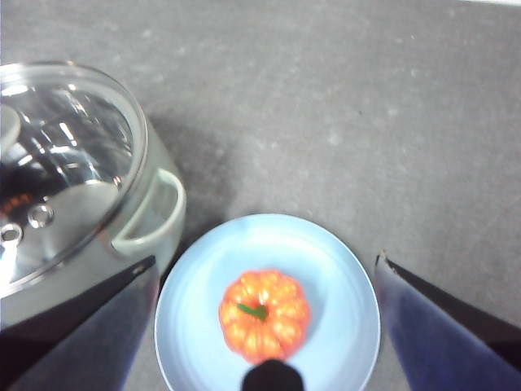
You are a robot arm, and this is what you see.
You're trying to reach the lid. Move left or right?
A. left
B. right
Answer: A
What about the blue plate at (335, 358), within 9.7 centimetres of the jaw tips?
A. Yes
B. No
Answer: B
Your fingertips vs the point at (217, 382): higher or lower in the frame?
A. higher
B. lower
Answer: A
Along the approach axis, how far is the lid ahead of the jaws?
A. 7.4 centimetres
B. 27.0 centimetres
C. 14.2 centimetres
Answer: B
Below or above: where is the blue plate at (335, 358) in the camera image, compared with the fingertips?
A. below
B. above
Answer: A
